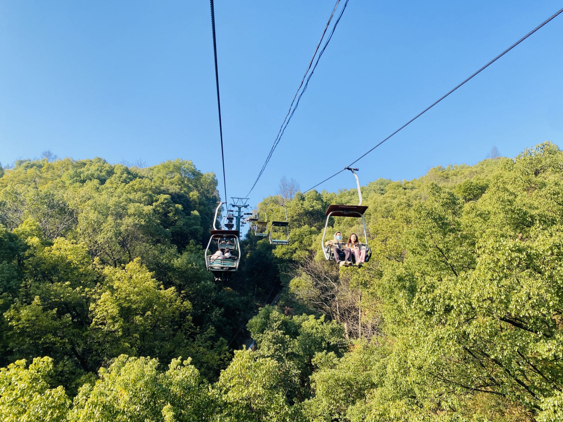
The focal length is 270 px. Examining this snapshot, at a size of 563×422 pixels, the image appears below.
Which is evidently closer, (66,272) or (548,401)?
(548,401)

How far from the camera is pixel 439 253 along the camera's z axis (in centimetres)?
1248

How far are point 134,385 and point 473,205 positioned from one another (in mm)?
18308

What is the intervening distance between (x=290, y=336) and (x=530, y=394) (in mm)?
15409

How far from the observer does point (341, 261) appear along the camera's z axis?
8.17 meters

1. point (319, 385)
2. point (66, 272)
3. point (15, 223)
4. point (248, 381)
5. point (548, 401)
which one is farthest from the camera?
point (15, 223)

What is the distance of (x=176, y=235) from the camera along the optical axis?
33.2 metres

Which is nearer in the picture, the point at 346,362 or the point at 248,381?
the point at 248,381

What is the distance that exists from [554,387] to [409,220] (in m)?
13.7

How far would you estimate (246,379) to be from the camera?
987 cm

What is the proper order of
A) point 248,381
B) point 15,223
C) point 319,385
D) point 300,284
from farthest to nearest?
point 300,284 → point 15,223 → point 319,385 → point 248,381

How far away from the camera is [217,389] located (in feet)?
32.0

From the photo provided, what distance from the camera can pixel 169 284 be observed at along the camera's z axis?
24.3m

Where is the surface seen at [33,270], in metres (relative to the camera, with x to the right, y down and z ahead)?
(-14.01, 3.40, 15.77)

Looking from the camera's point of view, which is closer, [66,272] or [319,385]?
[319,385]

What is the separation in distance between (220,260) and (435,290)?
726 cm

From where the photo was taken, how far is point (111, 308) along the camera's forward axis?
14.6 metres

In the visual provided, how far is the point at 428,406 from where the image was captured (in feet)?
29.2

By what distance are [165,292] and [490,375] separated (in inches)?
699

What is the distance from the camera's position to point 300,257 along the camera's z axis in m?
30.8

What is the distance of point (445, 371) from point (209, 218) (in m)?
39.3

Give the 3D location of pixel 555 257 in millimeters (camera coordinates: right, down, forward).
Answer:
(7548, 1287, 7268)

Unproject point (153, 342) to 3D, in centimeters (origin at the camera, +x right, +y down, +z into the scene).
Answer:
(-805, 831, 1741)
